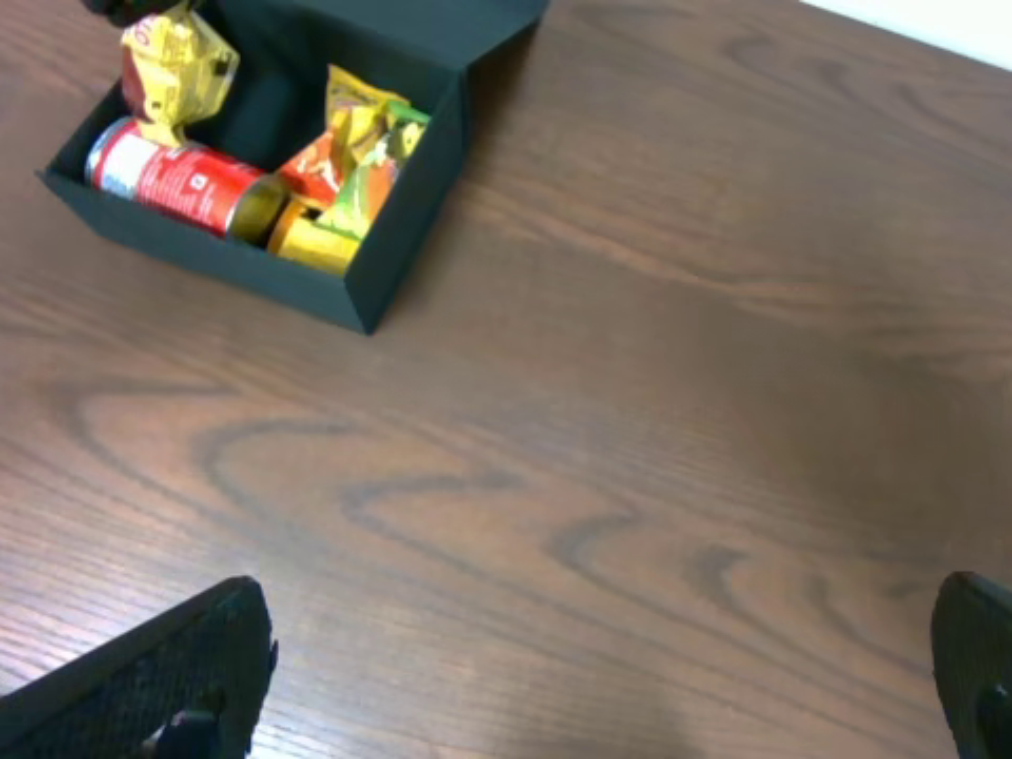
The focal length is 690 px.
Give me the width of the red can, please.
0.048 meters
